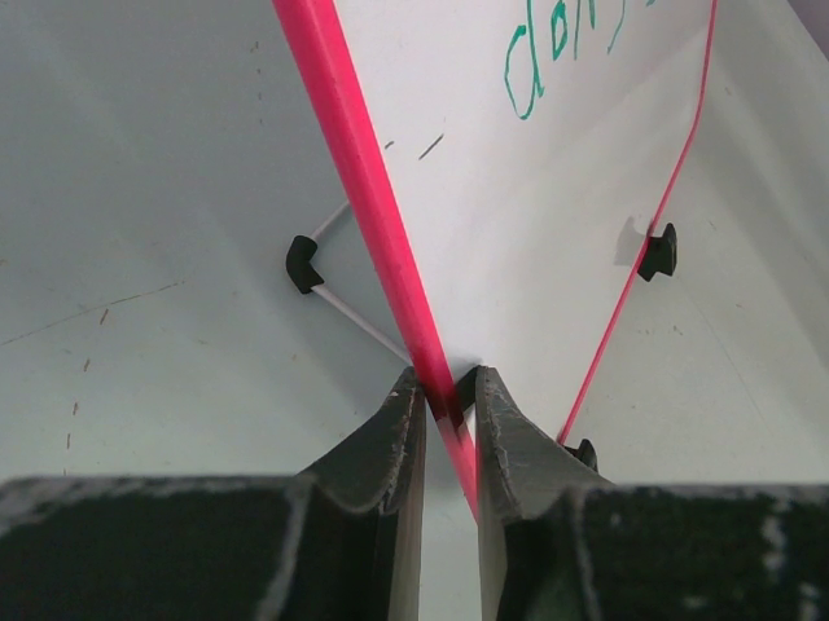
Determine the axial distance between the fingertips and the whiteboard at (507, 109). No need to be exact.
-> 2 cm
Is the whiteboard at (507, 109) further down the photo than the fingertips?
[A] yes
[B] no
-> B
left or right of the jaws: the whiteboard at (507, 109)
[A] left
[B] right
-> B
